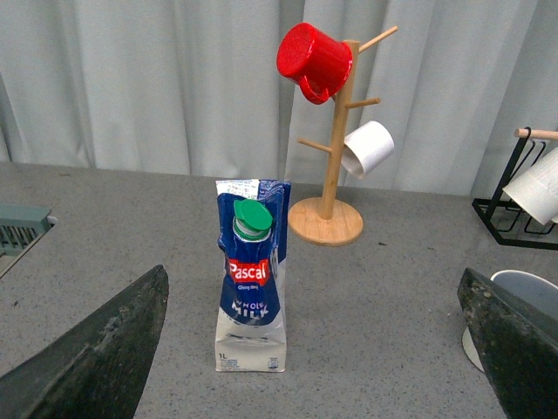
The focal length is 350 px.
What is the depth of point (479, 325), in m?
0.090
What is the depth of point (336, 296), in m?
0.469
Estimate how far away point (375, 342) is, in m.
0.410
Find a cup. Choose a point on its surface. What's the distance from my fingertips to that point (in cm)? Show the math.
Where the fingertips would meet: at (313, 278), depth ≈ 10.2 cm
Cup: at (315, 60), depth ≈ 40.2 cm
Ahead = object depth − fingertip depth = 40.2 − 10.2 = 30.0 cm
Right of the fingertips ≈ 3.2 cm
Down from the fingertips ≈ -19.7 cm
Distance = √(ahead² + right² + down²) = √(30.0² + 3.2² + (-19.7)²) = 36.0 cm
